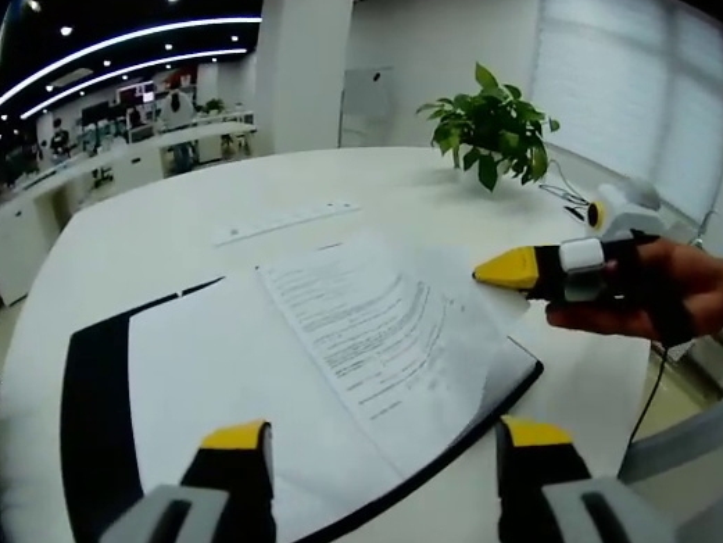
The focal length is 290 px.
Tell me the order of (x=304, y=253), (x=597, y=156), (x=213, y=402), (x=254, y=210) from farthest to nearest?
(x=597, y=156) → (x=254, y=210) → (x=304, y=253) → (x=213, y=402)

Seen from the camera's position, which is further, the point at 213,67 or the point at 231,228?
the point at 213,67

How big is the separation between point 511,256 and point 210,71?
7.822 meters

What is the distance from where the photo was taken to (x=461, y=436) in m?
0.193

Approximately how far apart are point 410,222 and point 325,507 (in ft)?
1.566

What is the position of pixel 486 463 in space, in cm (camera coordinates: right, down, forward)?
(9.5, 14.9, 17.6)

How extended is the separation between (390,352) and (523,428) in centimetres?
18.4

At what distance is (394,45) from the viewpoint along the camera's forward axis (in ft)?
8.309

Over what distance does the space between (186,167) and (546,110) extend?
4.632 meters

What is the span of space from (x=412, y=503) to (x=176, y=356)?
24.8cm

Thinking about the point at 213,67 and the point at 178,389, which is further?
the point at 213,67

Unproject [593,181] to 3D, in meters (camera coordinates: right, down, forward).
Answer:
(1.754, -0.738, 1.649)

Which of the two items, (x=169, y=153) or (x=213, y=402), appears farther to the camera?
(x=169, y=153)

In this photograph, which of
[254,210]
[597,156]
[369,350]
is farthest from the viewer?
[597,156]

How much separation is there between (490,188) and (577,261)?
628mm

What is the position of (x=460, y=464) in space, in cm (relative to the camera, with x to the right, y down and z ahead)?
(7.3, 14.6, 17.8)

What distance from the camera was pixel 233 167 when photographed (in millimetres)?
858

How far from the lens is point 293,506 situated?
142 mm

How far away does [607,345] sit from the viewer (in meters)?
0.285

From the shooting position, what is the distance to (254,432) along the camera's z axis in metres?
0.088

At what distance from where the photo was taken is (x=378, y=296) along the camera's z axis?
0.332 meters

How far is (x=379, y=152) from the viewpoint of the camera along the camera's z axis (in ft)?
3.779

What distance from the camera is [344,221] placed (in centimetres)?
51.9
